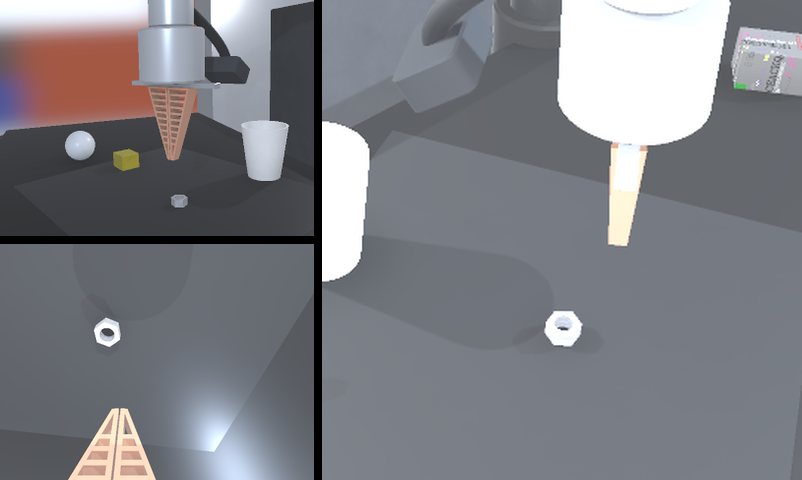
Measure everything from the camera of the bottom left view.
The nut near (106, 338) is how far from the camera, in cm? around 17.0 cm
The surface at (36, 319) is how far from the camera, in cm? around 16.0 cm
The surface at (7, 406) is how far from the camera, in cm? around 20.7 cm
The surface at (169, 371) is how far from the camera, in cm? around 20.0 cm
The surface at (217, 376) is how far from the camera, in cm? around 20.9 cm
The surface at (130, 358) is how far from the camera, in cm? around 18.8 cm
